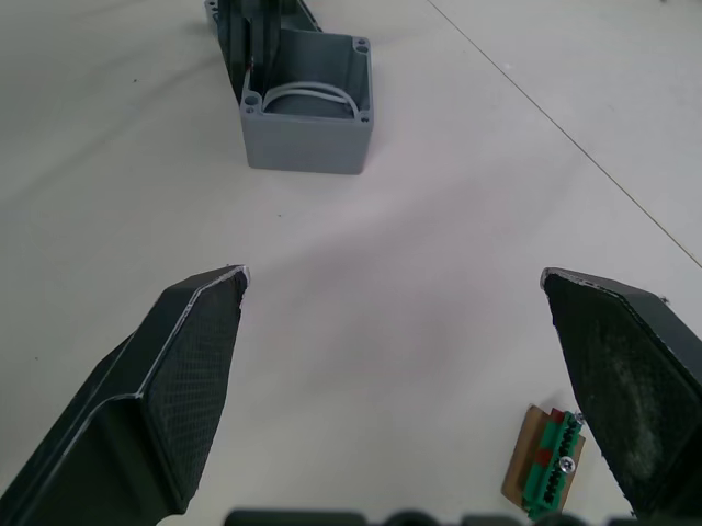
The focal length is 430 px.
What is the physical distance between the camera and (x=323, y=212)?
24.3 centimetres

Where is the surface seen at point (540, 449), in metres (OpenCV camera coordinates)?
(0.083, 0.083, 0.186)

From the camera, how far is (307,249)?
0.23 m

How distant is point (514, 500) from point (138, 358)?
0.586 feet

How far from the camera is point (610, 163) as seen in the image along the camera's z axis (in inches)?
11.68

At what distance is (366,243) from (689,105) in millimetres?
323

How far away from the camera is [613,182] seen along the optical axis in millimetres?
286

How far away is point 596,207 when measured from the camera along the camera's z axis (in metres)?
0.27

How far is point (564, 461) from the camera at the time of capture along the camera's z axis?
175 millimetres

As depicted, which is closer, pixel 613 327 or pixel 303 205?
pixel 613 327

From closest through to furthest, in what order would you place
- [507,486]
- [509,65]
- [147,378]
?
[147,378] < [507,486] < [509,65]

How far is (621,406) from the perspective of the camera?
72 millimetres

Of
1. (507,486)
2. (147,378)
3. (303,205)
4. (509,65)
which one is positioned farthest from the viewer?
(509,65)

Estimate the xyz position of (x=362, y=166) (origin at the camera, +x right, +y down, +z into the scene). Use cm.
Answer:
(0.7, -5.6, 25.4)

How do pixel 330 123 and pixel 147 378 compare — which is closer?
pixel 147 378

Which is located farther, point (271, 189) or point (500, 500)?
point (271, 189)

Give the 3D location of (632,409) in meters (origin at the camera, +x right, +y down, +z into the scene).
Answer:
(0.046, 0.025, 0.069)

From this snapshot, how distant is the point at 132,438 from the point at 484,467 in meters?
0.17

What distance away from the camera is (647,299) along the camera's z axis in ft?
0.24

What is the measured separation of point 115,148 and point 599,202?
0.993 ft

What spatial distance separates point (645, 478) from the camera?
6.6 cm
